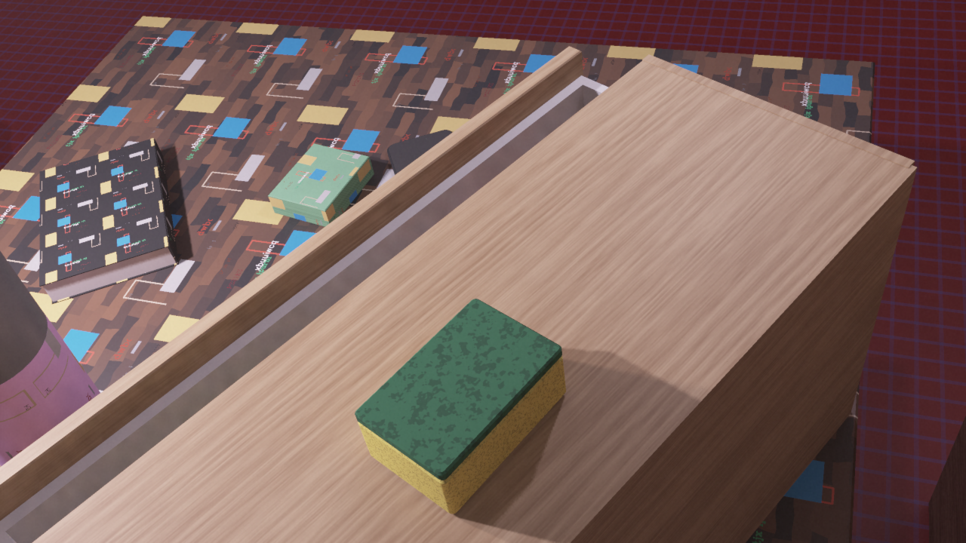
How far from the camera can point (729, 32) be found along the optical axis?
2559 mm

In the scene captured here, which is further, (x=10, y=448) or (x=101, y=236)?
(x=101, y=236)

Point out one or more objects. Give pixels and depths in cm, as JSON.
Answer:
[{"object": "sponge", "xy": [463, 403], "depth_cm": 43.2}, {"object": "book", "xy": [105, 221], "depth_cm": 95.3}]

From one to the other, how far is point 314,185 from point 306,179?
1.5 cm

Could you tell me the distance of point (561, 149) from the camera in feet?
1.967

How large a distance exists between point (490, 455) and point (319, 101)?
2.425ft

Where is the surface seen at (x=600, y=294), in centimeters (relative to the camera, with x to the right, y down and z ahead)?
(6.3, 1.2, 51.4)

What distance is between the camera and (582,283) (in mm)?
521

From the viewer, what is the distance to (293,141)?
104.8cm

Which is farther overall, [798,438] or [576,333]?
[798,438]

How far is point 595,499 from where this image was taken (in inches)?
16.98

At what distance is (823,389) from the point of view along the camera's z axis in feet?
2.069

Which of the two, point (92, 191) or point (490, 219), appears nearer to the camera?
point (490, 219)

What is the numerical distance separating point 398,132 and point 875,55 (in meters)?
1.795

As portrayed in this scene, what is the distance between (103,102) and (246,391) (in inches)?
30.54

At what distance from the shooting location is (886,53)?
2414 millimetres

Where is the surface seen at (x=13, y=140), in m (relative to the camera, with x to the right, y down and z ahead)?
(-1.290, -0.360, 2.630)

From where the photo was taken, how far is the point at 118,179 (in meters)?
0.997
